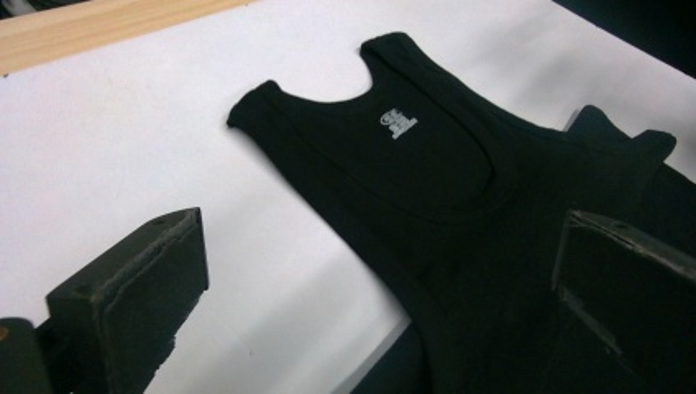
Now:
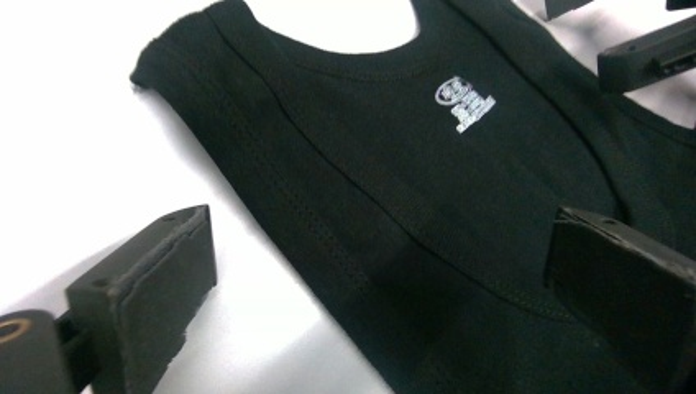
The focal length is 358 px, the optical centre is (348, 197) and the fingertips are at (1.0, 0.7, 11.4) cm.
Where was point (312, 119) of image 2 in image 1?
[312, 135]
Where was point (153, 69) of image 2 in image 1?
[237, 117]
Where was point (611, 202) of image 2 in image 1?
[488, 171]
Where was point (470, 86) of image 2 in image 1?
[401, 113]
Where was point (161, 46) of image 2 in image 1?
[240, 106]
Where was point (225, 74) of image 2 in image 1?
[270, 117]
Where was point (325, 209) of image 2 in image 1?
[320, 176]
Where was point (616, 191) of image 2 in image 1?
[492, 165]
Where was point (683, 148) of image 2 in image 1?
[541, 139]
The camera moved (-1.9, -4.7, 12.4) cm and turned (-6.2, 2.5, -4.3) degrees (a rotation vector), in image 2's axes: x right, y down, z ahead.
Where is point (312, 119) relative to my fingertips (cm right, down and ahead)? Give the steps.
Same point in image 1: (312, 135)
Lens distortion: small
Without the rotation = (312, 135) rotated by (6.2, -2.5, 4.3) degrees = (301, 91)
Parallax in y = 91 - 119 = -28 px
Pixels from centre = 91 - 197 = -106 px
Depth = (focal length * move down - pixels from centre * move ahead) / parallax = (358 * (-4.7) - (-106) * 12.4) / (-28) = (-1682.6 - (-1314.4)) / (-28) = -368.2 / (-28) = 13.2 cm
Right of the camera = (x - centre x) * depth / focal length = (312 - 348) * 13.2 / 358 = -1.3 cm
Down from the camera = (y - centre y) * depth / focal length = (119 - 197) * 13.2 / 358 = -2.9 cm
Offset = (right, down, depth) - fingertips = (-1.3, -2.9, 13.2) - (1.0, 0.7, 11.4) = (-2.3, -3.6, 1.8) cm
Between the fingers? no
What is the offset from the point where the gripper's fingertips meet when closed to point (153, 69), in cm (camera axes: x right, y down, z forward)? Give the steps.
Same point in image 1: (237, 117)
Lens distortion: small
Without the rotation = (237, 117) rotated by (6.2, -2.5, 4.3) degrees = (224, 64)
Parallax in x = 224 - 153 = 71 px
Pixels from centre = 224 - 348 = -124 px
Depth = (focal length * move right - pixels from centre * move ahead) / parallax = (358 * (-1.9) - (-124) * 12.4) / 71 = (-680.2 - (-1537.6)) / 71 = 857.4 / 71 = 12.1 cm
Right of the camera = (x - centre x) * depth / focal length = (153 - 348) * 12.1 / 358 = -6.6 cm
Down from the camera = (y - centre y) * depth / focal length = (69 - 197) * 12.1 / 358 = -4.3 cm
Offset = (right, down, depth) - fingertips = (-6.6, -4.3, 12.1) - (1.0, 0.7, 11.4) = (-7.6, -5.0, 0.7) cm
Between the fingers? no
